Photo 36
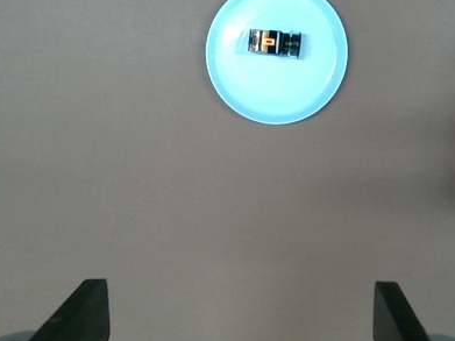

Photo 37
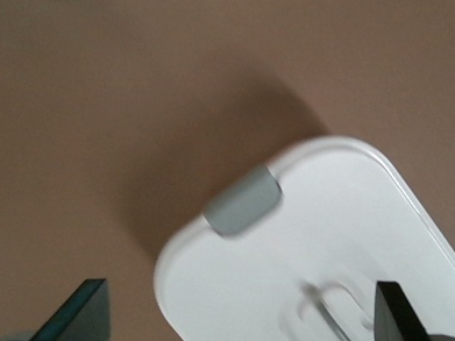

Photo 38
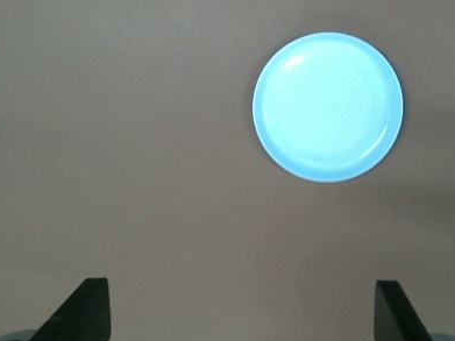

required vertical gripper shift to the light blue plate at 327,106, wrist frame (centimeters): 6.3 up
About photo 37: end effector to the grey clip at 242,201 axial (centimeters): 20.4
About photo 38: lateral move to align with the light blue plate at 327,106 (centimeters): 8.2 to the right
